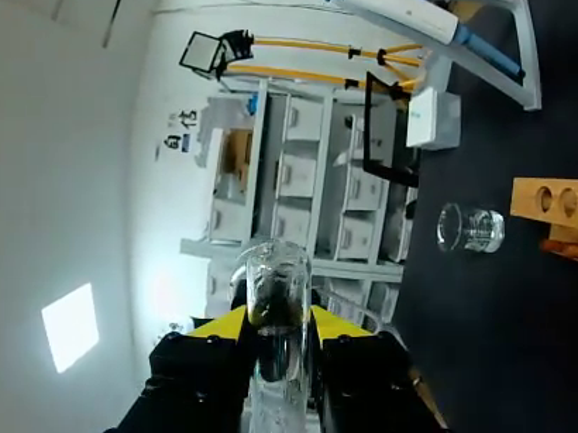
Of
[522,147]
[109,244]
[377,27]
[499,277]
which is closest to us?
[522,147]

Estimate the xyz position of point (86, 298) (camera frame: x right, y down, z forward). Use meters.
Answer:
(-1.634, 0.690, 1.952)

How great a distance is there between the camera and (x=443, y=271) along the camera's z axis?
499mm

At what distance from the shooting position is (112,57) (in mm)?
1804

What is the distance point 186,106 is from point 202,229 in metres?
1.063

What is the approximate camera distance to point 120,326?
252.0 cm

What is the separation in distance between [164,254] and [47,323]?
4.164 feet

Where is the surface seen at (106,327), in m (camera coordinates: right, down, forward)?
(-1.696, 1.071, 2.274)

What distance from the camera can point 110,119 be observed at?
2.017 meters

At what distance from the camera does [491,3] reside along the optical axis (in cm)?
24.1

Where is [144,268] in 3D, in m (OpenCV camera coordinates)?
(-1.368, 0.510, 2.571)

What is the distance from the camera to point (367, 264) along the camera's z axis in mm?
1921

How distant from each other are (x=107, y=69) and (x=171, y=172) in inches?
41.40

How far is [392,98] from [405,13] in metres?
1.029

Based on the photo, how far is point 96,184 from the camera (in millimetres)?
2008

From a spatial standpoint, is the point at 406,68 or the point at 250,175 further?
the point at 406,68

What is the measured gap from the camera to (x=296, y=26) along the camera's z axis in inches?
83.92

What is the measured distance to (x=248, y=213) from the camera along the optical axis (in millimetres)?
1879

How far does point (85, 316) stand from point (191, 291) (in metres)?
1.010

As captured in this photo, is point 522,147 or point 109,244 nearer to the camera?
point 522,147

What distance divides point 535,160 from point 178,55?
8.908 feet

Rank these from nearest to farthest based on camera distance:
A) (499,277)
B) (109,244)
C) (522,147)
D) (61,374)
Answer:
(522,147)
(499,277)
(61,374)
(109,244)

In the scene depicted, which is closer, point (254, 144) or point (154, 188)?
point (254, 144)
